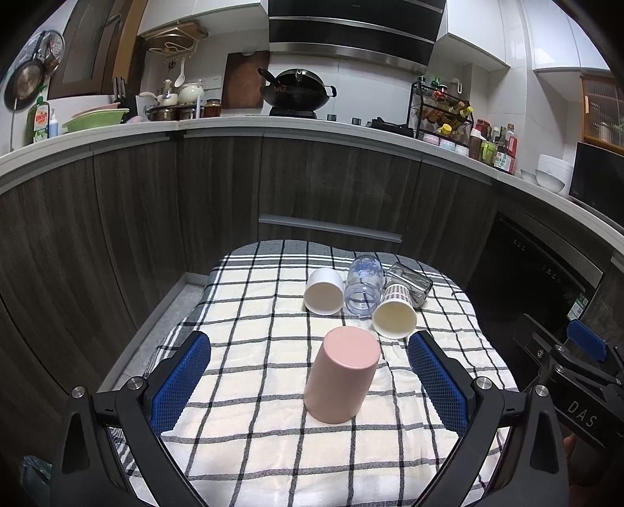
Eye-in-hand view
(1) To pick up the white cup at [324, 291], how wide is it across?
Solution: 6.5 centimeters
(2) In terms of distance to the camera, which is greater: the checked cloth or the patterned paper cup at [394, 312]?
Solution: the patterned paper cup
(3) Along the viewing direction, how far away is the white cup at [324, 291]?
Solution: 39.1 centimeters
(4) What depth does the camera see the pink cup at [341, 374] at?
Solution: 20.1 centimeters
